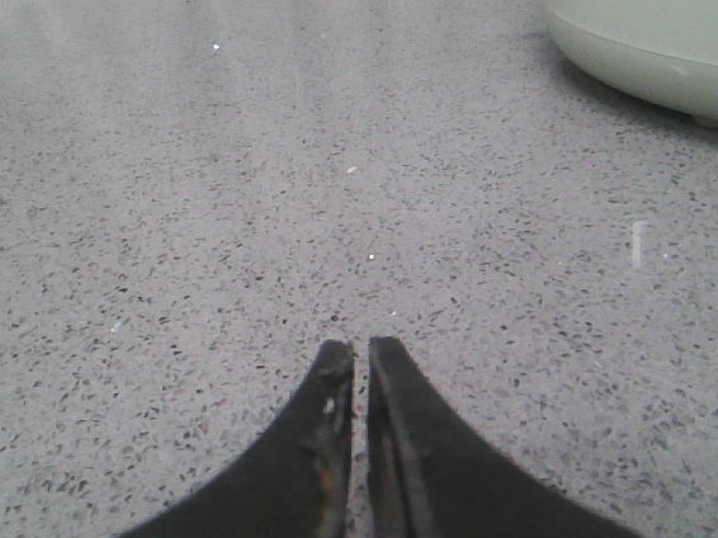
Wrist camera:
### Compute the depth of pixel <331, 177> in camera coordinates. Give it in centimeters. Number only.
27.0

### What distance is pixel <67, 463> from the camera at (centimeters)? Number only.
16.3

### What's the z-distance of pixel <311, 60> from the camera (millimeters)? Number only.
395

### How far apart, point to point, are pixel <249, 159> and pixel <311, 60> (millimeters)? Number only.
137

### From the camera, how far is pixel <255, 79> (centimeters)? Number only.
37.3

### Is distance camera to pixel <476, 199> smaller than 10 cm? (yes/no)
No

